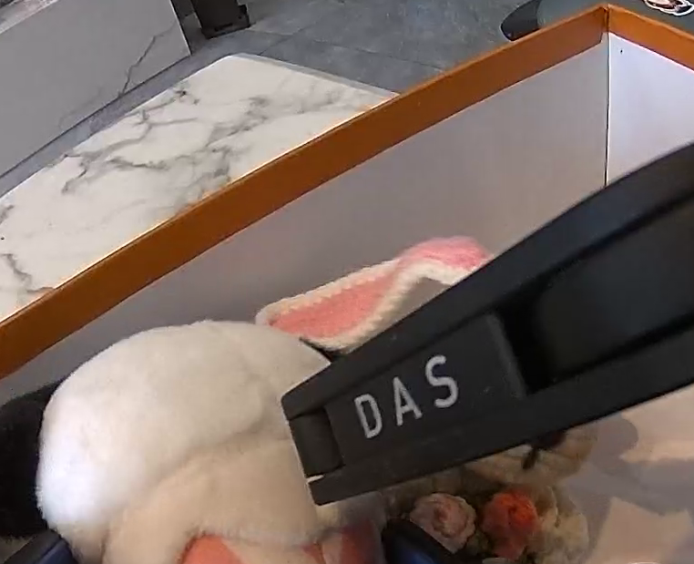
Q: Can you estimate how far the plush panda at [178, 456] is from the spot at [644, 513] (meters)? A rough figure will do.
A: 0.18 m
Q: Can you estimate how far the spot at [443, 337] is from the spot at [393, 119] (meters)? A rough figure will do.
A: 0.16 m
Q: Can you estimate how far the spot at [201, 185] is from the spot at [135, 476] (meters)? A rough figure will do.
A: 0.33 m
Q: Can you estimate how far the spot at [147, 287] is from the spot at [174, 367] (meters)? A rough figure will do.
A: 0.08 m
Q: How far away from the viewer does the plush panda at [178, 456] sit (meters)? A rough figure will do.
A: 0.12 m
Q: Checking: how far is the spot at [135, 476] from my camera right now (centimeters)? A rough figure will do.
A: 11 cm
